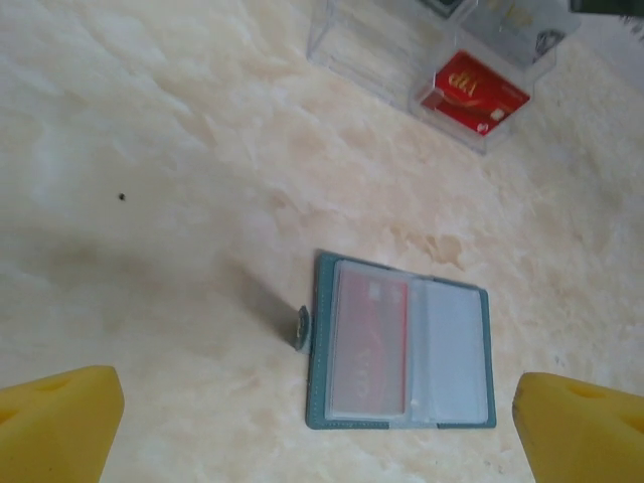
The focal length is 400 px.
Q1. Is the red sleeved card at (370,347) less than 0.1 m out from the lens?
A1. no

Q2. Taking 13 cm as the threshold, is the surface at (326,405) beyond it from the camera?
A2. yes

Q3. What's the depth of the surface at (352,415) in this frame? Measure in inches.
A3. 9.0 in

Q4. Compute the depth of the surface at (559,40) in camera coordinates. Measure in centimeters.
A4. 34.2 cm

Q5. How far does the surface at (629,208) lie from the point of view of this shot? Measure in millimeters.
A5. 515 mm

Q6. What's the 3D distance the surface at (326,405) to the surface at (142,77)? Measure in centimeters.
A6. 21.5 cm

